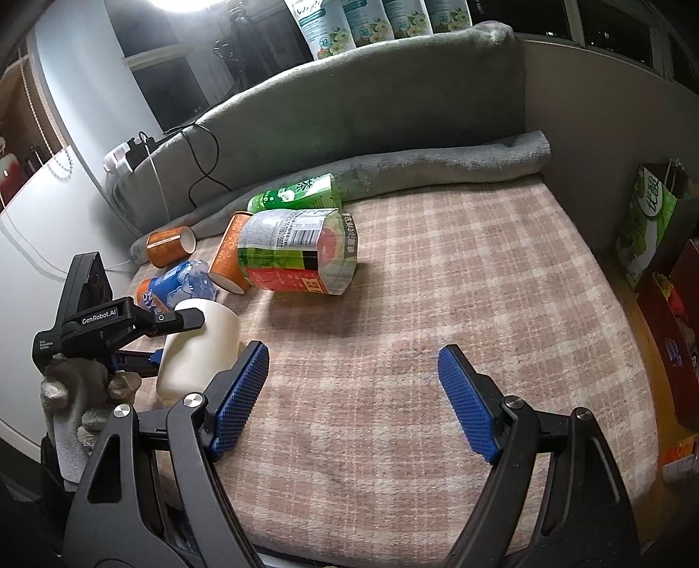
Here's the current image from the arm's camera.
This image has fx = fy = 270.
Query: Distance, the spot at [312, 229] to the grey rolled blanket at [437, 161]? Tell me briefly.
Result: Approximately 0.186m.
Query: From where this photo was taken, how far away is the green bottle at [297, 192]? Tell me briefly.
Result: Roughly 0.313m from the viewpoint.
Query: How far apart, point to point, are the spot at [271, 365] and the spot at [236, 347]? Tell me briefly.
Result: Straight line: 0.037m.
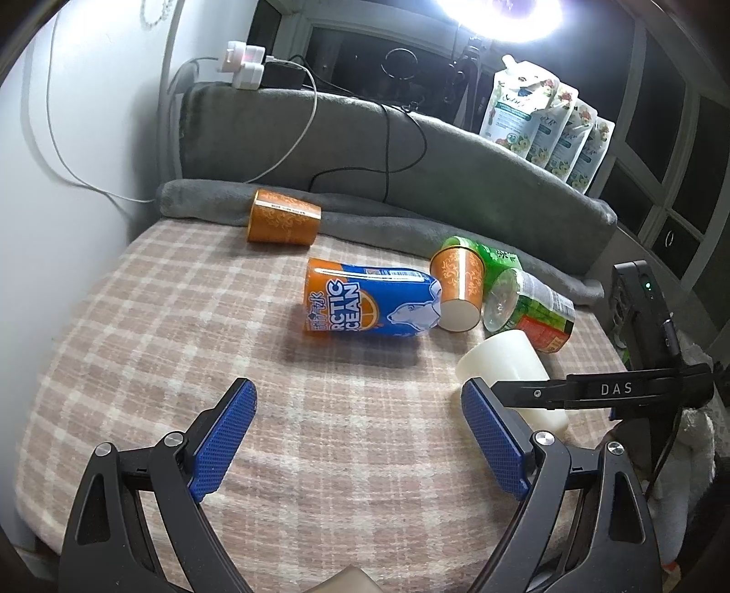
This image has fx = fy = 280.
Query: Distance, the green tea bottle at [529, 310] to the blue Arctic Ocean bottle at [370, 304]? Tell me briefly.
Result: Approximately 0.173m.
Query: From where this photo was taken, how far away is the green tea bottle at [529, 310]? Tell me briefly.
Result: Roughly 0.258m from the viewpoint.
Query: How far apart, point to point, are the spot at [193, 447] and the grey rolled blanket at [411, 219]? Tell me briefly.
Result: Straight line: 0.385m.
